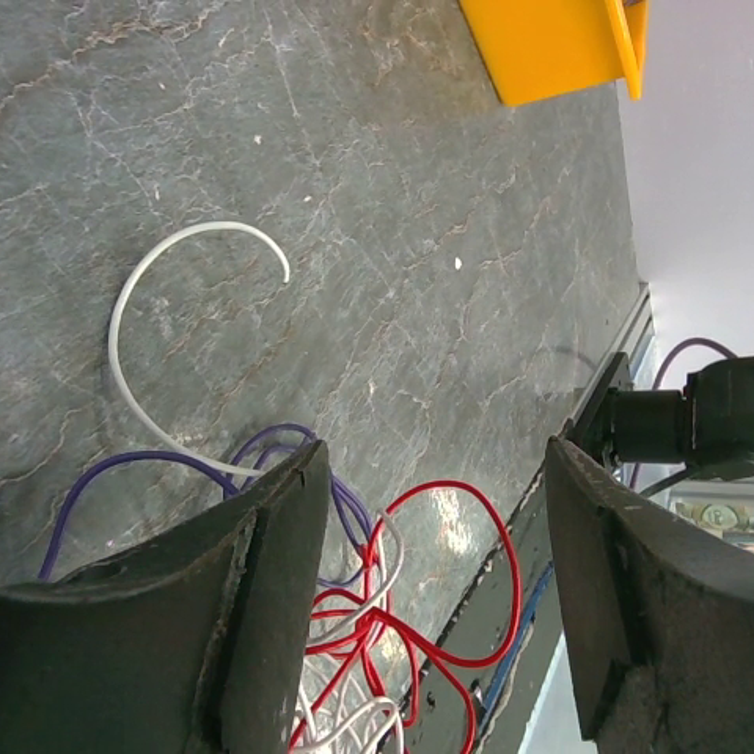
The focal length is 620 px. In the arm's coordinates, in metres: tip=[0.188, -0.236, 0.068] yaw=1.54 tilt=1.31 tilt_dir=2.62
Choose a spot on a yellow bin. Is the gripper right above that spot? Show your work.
Yellow bin: pixel (545, 47)
Where the gripper would land: (246, 462)
Offset right in the picture ≈ 0.149 m
Offset up in the picture ≈ 0.216 m
Picture right, in the arm's axes = (cos(yaw), sin(yaw)) = (cos(1.54), sin(1.54)) = (0.031, 1.000)
Picture up, in the arm's axes = (-sin(yaw), cos(yaw)) = (-1.000, 0.031)
Move = offset right × picture right + offset up × picture up = 0.149 × (0.031, 1.000) + 0.216 × (-1.000, 0.031) = (-0.211, 0.156) m
New position = tip + move = (0.188, -0.236) + (-0.211, 0.156) = (-0.023, -0.080) m
Distance to move = √((-0.211)² + 0.156²) = 0.262 m
Lined up (within 0.02 m)? 0.262 ≥ 0.02, so no
